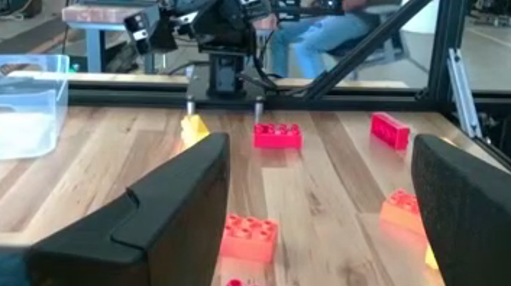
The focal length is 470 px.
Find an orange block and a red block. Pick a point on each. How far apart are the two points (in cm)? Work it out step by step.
Orange block: at (401, 214), depth ~ 46.4 cm
Red block: at (249, 233), depth ~ 40.1 cm
Gap across the image ~ 14.6 cm
Depth gap = 46.4 - 40.1 = 6.3 cm
Distance = sqrt(gap across the image**2 + depth gap**2) = sqrt(14.6**2 + 6.3**2) = 15.9 cm
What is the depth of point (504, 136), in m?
0.818
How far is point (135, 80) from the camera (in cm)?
81.0
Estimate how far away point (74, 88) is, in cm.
75.9
